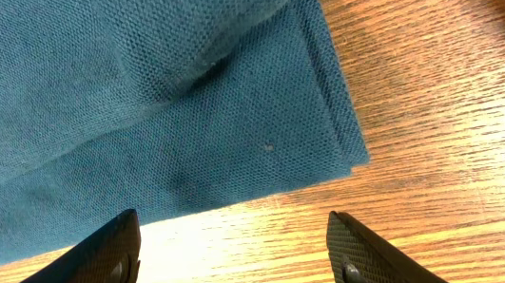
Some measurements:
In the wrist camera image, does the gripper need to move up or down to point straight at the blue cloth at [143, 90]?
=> Up.
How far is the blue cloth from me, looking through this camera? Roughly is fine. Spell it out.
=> Seventy-seven millimetres.
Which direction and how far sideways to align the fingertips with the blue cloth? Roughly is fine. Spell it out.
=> Twenty-four millimetres left.
